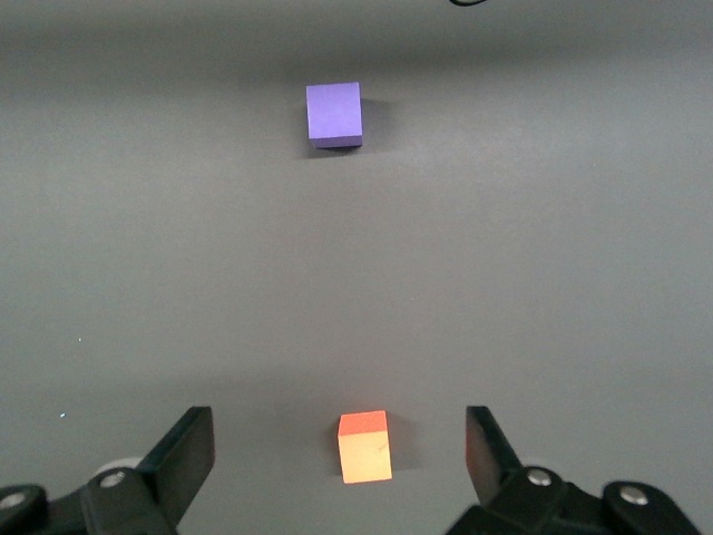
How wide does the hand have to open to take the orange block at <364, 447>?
~6.2 centimeters
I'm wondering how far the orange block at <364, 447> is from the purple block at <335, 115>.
~40.1 centimeters
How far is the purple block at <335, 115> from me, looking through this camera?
~49.8 centimeters
